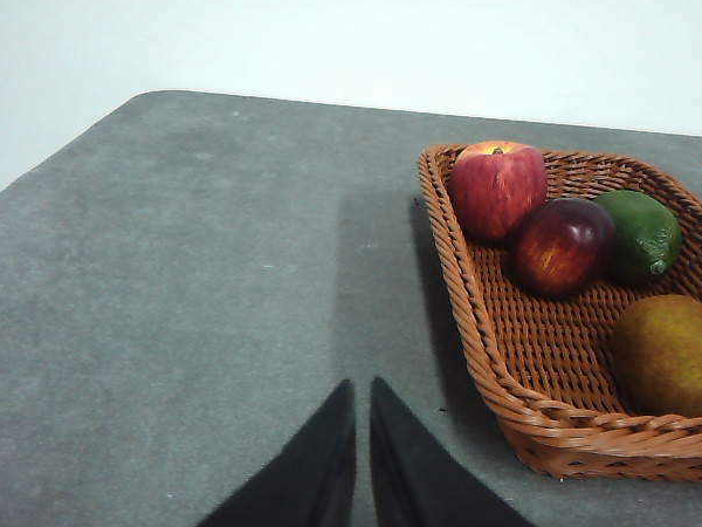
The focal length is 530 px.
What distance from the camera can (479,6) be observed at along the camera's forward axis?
2.082ft

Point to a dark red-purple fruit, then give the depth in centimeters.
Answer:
(562, 246), 31.6 centimeters

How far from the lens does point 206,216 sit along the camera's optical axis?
16.66 inches

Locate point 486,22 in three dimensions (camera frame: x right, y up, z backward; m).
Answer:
(0.164, 0.292, -0.645)

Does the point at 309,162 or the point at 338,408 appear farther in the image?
the point at 309,162

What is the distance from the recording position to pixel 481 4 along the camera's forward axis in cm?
63.4

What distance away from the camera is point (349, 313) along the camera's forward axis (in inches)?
13.04

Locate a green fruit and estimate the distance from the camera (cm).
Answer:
(640,231), 33.6 cm

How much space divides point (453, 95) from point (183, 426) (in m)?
0.579

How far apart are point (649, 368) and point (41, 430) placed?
0.925ft

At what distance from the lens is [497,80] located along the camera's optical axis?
686mm

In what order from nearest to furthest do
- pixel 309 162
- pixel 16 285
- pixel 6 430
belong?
1. pixel 6 430
2. pixel 16 285
3. pixel 309 162

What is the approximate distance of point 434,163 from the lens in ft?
1.291

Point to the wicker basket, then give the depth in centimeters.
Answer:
(484, 323), 23.3 centimeters

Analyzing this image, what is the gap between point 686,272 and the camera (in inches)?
13.60

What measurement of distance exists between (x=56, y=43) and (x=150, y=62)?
109mm

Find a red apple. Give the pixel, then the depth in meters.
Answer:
(496, 187), 0.360 meters

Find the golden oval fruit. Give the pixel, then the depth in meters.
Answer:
(672, 353), 0.245 meters

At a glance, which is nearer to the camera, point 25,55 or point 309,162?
point 309,162

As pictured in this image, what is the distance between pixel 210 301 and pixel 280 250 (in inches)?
2.98

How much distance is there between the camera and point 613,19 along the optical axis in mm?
641

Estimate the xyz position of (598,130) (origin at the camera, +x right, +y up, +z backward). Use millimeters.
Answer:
(330, 177, -705)
